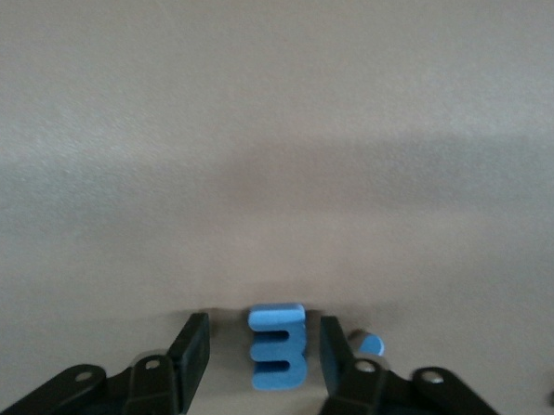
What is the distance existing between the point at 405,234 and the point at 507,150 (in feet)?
0.180

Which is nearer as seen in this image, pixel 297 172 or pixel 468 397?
pixel 468 397

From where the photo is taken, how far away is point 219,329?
0.157 m

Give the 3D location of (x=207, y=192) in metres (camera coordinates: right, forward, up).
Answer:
(-0.029, 0.150, 0.006)

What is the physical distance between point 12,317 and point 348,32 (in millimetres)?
186

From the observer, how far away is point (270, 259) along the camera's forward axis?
0.504 feet

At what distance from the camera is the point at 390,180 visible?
149mm

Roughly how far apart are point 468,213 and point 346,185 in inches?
2.14

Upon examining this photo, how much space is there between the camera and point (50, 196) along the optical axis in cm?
15.1

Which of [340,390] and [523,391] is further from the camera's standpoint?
[523,391]

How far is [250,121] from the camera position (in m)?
0.147

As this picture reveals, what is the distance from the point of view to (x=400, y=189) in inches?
5.90

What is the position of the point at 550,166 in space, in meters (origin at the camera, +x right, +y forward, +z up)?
(0.116, 0.149, 0.017)

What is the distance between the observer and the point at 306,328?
15.7cm

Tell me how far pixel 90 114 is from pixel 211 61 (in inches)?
2.10

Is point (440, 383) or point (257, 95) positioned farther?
point (257, 95)

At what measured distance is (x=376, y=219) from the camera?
0.151m

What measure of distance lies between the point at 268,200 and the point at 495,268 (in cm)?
10.4

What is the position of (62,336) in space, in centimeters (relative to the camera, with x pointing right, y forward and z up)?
(-9.4, 15.8, -5.7)

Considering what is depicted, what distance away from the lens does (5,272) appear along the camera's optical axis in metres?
0.155

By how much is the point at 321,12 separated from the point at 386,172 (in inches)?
2.71
